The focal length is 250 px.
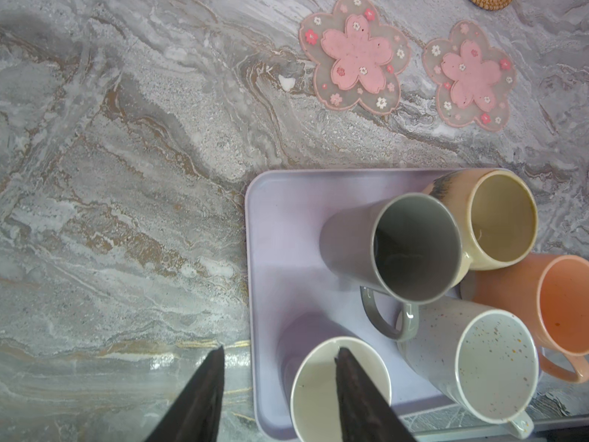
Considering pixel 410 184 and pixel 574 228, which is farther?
pixel 574 228

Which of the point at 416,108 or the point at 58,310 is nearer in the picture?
the point at 58,310

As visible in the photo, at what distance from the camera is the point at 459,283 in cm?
34.2

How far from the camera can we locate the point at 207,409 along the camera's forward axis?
74 millimetres

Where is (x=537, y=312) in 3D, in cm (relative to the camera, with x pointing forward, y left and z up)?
(24.7, -22.4, -7.9)

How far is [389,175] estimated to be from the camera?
324 millimetres

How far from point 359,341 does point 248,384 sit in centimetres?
14.2

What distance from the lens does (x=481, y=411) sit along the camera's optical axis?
0.768 ft

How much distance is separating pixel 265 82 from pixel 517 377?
15.13 inches

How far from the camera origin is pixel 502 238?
275 mm

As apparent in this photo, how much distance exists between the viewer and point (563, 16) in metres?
0.427

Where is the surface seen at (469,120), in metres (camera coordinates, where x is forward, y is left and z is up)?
(0.367, -0.246, 0.133)

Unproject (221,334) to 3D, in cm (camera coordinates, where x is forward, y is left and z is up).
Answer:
(26.9, 7.9, -11.4)

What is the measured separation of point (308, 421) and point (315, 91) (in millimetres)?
328

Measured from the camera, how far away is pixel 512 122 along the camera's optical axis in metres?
0.387

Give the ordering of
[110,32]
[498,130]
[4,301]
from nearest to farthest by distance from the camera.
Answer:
[4,301], [110,32], [498,130]

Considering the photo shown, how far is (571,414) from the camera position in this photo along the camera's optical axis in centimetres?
37.4

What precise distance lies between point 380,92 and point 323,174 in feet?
0.450

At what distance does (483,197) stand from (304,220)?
0.192 m

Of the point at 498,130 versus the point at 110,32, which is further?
the point at 498,130

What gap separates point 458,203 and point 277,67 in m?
0.244

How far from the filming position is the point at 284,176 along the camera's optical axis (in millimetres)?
288

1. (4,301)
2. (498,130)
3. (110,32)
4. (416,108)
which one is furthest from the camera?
(498,130)
